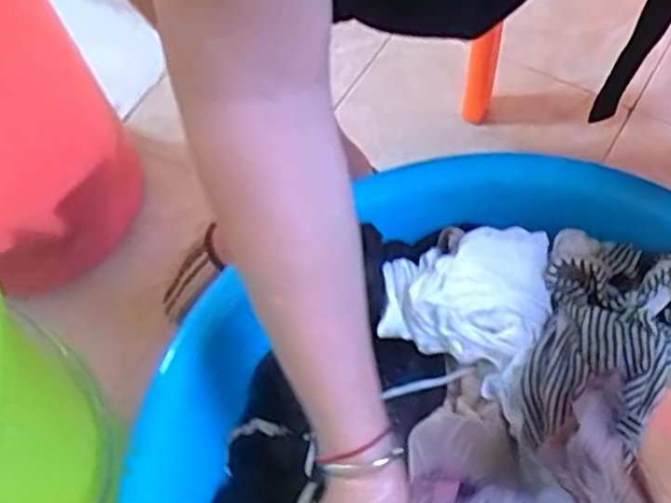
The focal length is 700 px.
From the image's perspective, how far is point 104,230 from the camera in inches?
30.30

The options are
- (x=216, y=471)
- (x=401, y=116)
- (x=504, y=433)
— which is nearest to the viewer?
(x=504, y=433)

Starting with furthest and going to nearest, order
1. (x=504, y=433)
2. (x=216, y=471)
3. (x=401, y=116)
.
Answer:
1. (x=401, y=116)
2. (x=216, y=471)
3. (x=504, y=433)

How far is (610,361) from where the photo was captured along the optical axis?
44.4 cm

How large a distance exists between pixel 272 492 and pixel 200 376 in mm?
99

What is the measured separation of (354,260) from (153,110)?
0.56 meters

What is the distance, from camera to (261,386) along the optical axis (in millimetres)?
567

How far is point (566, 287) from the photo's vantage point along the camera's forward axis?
1.646 feet

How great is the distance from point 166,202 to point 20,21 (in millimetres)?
233

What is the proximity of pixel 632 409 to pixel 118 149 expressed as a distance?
1.796ft

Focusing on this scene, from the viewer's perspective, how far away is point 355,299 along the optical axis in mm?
400

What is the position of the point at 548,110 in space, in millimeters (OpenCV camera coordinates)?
(250, -163, 807)

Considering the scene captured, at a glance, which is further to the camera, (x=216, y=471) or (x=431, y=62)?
(x=431, y=62)

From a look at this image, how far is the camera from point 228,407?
1.796 feet

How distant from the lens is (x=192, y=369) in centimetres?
52.8

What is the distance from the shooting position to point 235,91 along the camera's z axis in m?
0.34

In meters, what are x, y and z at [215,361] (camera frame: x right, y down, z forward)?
(-0.083, 0.084, 0.539)

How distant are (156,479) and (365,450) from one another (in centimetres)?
17.6

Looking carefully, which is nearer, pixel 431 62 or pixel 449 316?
pixel 449 316

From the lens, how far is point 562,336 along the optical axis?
0.48 metres

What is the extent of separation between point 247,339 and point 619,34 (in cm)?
56.5

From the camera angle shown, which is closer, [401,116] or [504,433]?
[504,433]

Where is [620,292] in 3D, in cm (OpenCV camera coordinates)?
(21.8, 3.1, 50.6)
